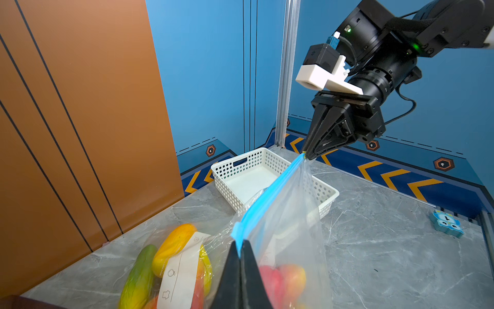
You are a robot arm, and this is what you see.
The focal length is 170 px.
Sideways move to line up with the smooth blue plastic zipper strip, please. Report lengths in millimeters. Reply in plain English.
My estimate is 1 mm right.
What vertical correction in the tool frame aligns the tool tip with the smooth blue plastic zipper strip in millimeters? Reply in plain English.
That's 16 mm up, gripper frame.
